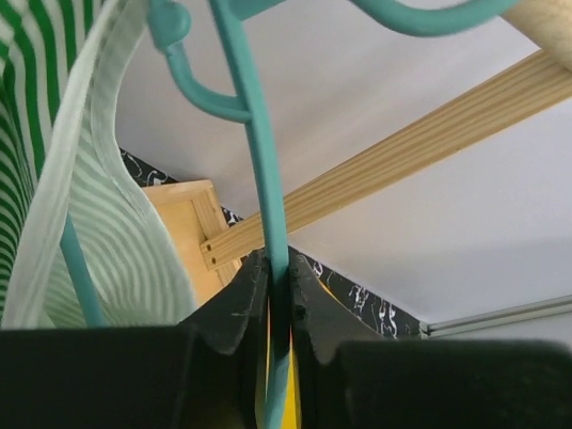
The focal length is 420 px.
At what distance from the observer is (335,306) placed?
0.095m

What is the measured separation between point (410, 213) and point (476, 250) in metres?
0.180

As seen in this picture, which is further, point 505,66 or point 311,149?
point 311,149

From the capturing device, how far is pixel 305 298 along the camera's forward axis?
0.330 feet

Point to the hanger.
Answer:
(263, 149)

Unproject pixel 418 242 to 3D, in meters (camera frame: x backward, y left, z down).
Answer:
(-0.791, -0.253, 0.053)

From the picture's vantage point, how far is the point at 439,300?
3.233ft

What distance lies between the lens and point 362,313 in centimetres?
92.4

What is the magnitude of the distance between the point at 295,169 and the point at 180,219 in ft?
0.664

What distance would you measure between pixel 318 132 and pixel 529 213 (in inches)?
15.26

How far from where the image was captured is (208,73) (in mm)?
517

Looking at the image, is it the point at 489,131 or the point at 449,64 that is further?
the point at 449,64

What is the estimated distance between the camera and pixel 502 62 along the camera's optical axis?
1.506ft

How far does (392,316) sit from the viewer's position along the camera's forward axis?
1.001 m

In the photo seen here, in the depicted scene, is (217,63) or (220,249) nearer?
(217,63)

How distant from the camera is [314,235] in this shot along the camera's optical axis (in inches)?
31.76

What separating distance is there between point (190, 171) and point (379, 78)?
347 mm

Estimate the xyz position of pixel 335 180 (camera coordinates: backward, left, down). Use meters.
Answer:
(-0.492, -0.059, -0.040)
